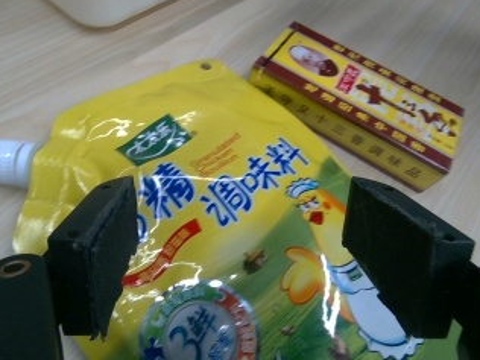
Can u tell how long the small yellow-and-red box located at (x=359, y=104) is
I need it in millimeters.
119 mm.
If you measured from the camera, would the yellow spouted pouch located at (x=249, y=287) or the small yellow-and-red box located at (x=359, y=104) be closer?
The yellow spouted pouch.
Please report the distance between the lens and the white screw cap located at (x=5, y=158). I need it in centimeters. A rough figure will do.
14 cm.
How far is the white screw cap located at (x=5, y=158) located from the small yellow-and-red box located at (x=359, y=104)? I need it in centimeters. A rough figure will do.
18 cm.
